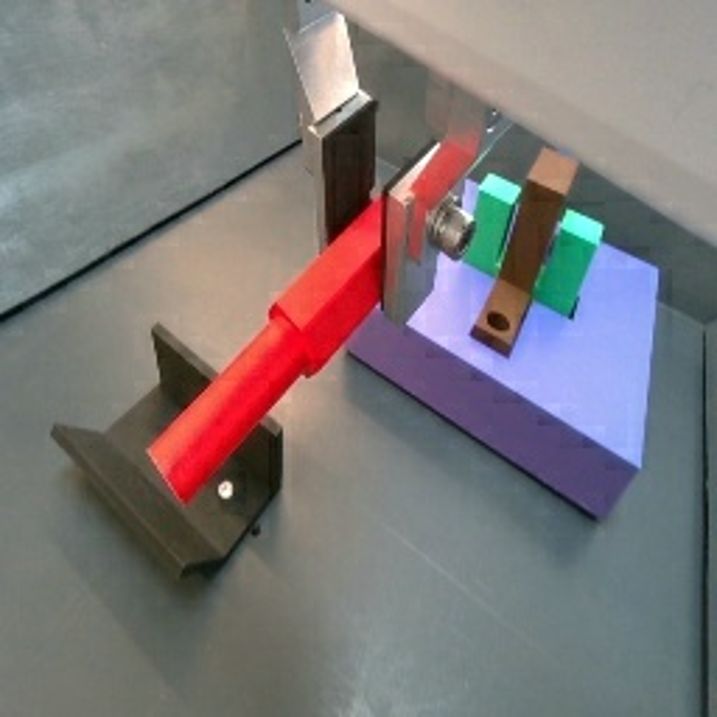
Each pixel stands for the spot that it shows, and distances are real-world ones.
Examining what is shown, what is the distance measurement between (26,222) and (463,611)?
437 mm

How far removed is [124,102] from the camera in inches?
18.44

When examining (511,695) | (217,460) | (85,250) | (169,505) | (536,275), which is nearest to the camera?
(217,460)

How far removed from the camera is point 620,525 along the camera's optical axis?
327mm

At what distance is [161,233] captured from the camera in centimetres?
47.3

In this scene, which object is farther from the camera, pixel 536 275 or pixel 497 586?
pixel 536 275

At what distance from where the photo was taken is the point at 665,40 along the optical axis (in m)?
0.053

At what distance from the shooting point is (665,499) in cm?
34.6

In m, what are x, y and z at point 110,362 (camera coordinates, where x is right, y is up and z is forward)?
(-0.199, -0.003, 0.361)

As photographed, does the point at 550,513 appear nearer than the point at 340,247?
No

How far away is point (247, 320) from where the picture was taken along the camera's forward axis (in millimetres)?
410

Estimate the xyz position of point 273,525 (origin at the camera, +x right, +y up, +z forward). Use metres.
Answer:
(-0.053, -0.085, 0.296)

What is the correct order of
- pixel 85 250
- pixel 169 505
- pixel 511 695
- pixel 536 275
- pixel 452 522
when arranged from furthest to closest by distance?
pixel 85 250, pixel 536 275, pixel 452 522, pixel 169 505, pixel 511 695

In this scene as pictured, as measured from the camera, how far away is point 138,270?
17.08 inches

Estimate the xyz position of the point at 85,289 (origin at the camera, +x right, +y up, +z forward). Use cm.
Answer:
(-25.0, 4.8, 40.9)

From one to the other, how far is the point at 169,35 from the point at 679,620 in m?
0.650

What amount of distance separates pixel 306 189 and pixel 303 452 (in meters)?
0.318

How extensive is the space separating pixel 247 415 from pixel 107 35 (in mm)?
495

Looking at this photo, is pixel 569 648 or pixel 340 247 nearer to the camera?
pixel 340 247

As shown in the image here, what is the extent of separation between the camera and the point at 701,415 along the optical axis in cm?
40.6

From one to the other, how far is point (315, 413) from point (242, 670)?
152mm

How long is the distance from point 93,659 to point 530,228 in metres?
0.366

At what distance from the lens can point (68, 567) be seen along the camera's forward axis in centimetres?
26.4
